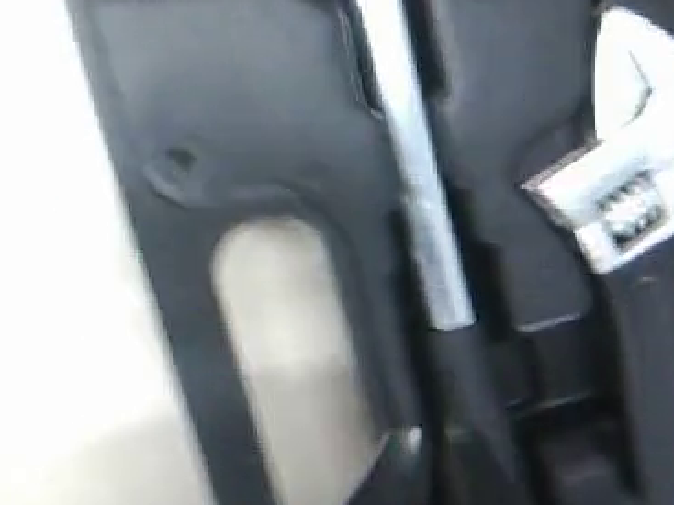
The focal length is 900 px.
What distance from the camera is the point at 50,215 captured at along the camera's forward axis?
0.207 meters

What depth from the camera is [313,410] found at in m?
0.225

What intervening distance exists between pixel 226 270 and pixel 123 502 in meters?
0.059

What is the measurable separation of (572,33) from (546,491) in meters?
0.107

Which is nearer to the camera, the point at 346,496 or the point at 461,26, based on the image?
the point at 461,26

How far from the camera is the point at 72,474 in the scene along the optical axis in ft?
0.701

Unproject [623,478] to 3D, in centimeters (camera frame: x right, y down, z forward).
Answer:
(7.0, 5.5, 21.6)

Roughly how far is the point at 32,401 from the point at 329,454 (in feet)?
0.232

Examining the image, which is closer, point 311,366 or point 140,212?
point 140,212

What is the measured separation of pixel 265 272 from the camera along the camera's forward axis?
0.220 m

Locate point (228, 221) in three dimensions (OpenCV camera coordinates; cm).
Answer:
(-2.2, -0.6, 18.7)

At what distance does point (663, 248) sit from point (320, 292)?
83mm

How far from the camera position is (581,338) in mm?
220

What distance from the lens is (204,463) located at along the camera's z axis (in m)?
0.194

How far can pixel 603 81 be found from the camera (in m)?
0.200

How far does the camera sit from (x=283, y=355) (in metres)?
0.222

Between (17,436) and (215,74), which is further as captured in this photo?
(17,436)

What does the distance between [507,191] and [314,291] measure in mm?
54

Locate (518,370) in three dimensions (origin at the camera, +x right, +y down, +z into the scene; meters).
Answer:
(0.045, 0.029, 0.223)

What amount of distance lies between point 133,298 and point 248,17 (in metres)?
0.070

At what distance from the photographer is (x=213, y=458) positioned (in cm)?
19.4
